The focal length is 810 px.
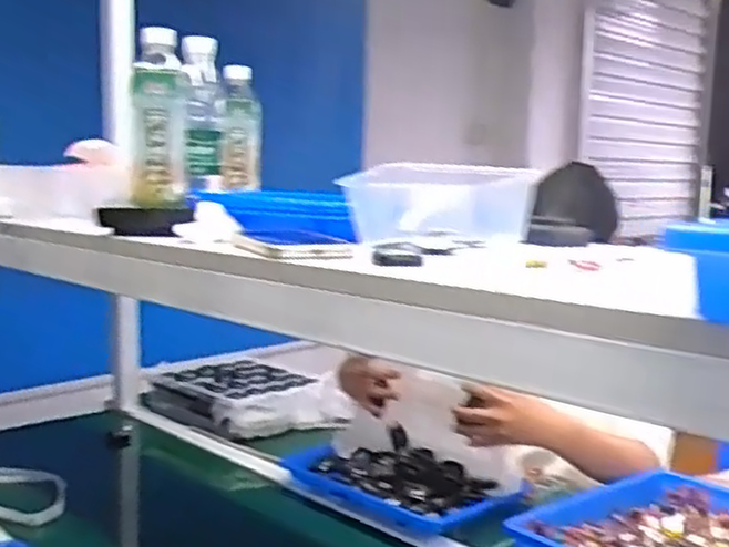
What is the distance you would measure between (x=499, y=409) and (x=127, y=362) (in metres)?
0.816

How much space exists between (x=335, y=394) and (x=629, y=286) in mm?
1031

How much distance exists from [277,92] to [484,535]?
4.767ft

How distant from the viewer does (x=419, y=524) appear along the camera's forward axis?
107.0cm

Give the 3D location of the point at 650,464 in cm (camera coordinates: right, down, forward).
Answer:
(42.3, 28.3, 120.2)

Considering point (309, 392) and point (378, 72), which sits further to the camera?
point (378, 72)

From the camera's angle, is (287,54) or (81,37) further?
(287,54)

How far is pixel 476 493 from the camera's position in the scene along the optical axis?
3.664ft

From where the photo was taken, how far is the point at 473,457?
3.864ft

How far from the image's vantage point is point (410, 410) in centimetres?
122.9

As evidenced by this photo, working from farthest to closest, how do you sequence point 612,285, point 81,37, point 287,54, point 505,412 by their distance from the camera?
1. point 287,54
2. point 81,37
3. point 505,412
4. point 612,285

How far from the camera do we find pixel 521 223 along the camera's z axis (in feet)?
2.400

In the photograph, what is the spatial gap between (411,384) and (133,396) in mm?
658

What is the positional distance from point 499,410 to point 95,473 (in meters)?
0.910

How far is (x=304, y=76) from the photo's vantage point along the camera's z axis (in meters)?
2.241

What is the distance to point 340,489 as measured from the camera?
45.73 inches

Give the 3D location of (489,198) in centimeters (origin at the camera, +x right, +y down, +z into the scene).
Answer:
(11.3, -6.8, 73.7)

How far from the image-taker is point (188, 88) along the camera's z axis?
0.896 metres

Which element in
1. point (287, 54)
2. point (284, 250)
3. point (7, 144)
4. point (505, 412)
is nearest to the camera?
point (284, 250)

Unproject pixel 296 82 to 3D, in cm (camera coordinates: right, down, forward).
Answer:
(-18.8, -52.5, 221.6)

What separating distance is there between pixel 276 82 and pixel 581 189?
1076 millimetres

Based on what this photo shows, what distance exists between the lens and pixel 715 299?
0.367 meters

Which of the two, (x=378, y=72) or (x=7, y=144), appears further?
(x=378, y=72)
